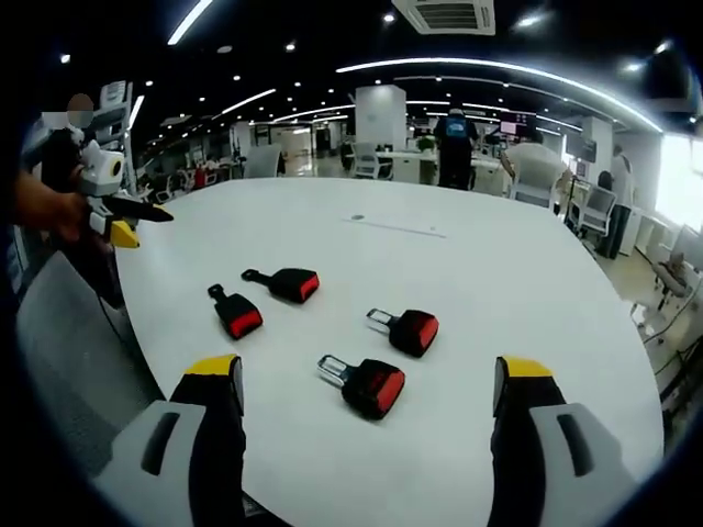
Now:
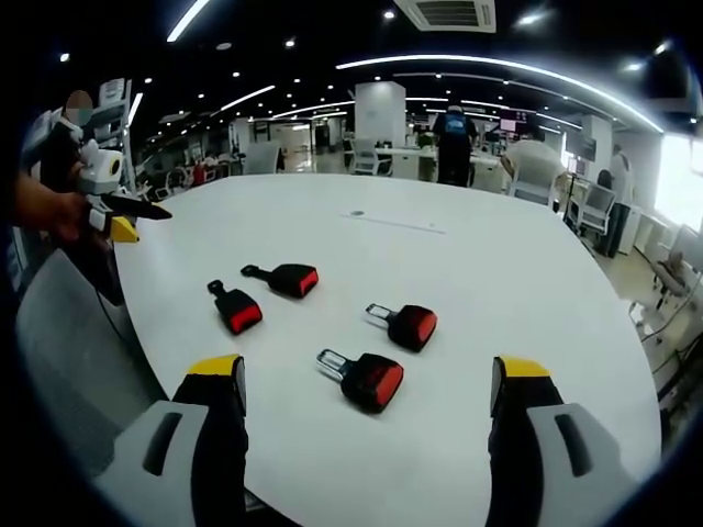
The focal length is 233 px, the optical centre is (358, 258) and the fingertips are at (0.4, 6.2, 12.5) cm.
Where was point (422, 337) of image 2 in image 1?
[423, 343]
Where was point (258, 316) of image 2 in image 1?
[258, 321]
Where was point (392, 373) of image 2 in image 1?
[393, 379]
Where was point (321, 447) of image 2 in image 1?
[321, 454]
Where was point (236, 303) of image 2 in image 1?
[236, 308]
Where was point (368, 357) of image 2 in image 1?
[369, 363]
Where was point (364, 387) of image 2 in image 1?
[364, 393]
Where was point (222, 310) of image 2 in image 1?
[222, 315]
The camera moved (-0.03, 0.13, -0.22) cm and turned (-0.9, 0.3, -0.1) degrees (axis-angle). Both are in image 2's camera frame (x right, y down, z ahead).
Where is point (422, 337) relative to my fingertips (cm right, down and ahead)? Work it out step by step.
In image 1: (423, 343)
Lens distortion: small
Without the rotation = (423, 343) rotated by (0.9, -0.3, 0.1) degrees = (421, 339)
Parallax in y = 339 - 337 = 2 px, too small to triangulate
Depth ~ 24.7 cm
Right of the camera ~ 7.2 cm
Down from the camera ~ 9.0 cm
From the fingertips = (right, down, depth) - fingertips = (7.2, 9.0, 24.7) - (0.4, 6.2, 12.5) = (6.8, 2.8, 12.2) cm
Between the fingers? no
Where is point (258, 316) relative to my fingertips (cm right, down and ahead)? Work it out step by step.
In image 1: (258, 321)
Lens distortion: small
Without the rotation = (258, 321) rotated by (0.9, -0.3, 0.1) degrees = (257, 317)
Parallax in x = 257 - 258 = -1 px, too small to triangulate
Depth ~ 29.1 cm
Right of the camera ~ -13.7 cm
Down from the camera ~ 7.9 cm
From the fingertips = (right, down, depth) - fingertips = (-13.7, 7.9, 29.1) - (0.4, 6.2, 12.5) = (-14.1, 1.7, 16.6) cm
Between the fingers? no
